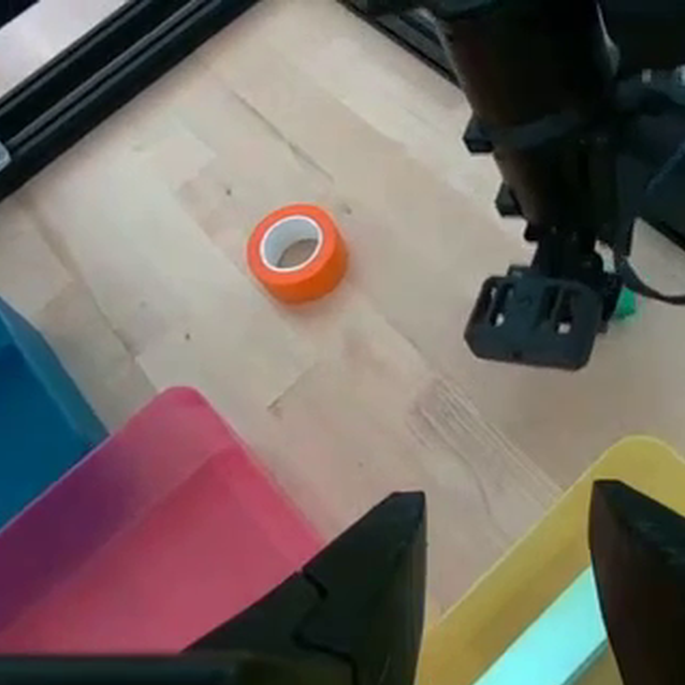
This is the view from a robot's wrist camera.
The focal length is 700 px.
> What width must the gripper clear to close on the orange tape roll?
~2.4 in
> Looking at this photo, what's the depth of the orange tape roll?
~18.1 in
